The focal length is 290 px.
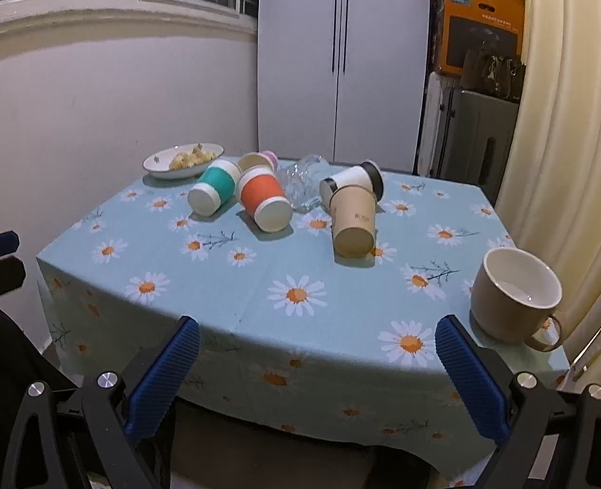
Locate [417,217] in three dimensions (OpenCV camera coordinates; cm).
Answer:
(20.1, -4.6, 47.5)

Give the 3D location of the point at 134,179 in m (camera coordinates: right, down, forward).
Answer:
(-0.607, -0.233, 0.923)

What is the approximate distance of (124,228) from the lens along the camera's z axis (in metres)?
0.444

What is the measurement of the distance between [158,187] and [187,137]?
720 mm

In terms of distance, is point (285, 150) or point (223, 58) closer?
point (223, 58)

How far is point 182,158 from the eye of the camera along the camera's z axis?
63.1 cm

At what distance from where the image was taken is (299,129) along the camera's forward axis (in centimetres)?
173.8

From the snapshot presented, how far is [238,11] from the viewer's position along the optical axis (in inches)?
48.11

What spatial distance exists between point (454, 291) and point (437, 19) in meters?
1.552

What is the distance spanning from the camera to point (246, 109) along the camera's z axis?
5.446ft

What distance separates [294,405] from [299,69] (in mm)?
1724

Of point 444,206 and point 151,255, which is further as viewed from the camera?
point 444,206

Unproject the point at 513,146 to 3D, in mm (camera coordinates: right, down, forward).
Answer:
(912, -420, 963)

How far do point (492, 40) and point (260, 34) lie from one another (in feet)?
4.309

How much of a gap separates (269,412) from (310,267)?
216mm

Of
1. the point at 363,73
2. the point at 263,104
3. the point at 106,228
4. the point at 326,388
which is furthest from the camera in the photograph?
the point at 263,104

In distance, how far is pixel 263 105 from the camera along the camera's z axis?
169.7 cm

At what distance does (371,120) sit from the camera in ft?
5.223

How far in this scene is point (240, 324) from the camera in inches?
11.33

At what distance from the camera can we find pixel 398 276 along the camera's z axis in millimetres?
347

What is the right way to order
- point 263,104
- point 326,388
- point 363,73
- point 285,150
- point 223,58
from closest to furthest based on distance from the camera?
point 326,388 < point 223,58 < point 363,73 < point 263,104 < point 285,150

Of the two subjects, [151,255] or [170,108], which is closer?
[151,255]

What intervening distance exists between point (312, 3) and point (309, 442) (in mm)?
1960
